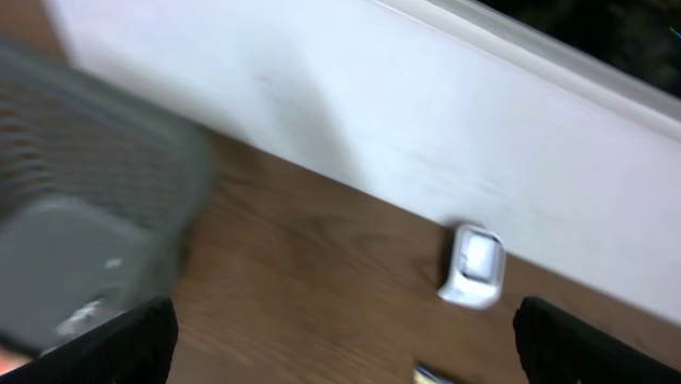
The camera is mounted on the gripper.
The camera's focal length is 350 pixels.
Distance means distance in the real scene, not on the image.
how far apart the spot at x=442, y=169 and the spot at x=449, y=161
Answer: 0.025 m.
Is it the spot at x=231, y=219 or the spot at x=14, y=326 that's closer to the camera?
A: the spot at x=231, y=219
B: the spot at x=14, y=326
Answer: B: the spot at x=14, y=326
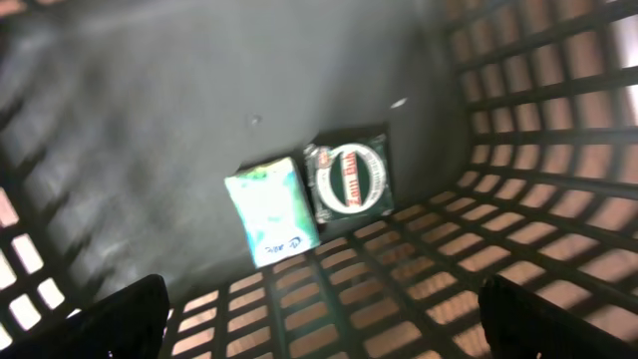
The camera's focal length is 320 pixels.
how far apart the spot at x=117, y=254 and the spot at x=409, y=55
A: 0.548 m
B: 1.015 m
C: 0.296 m
Answer: C: 0.296 m
Is it the spot at x=542, y=262 or the spot at x=117, y=254 that's closer to the camera?
A: the spot at x=117, y=254
B: the spot at x=542, y=262
Answer: B: the spot at x=542, y=262
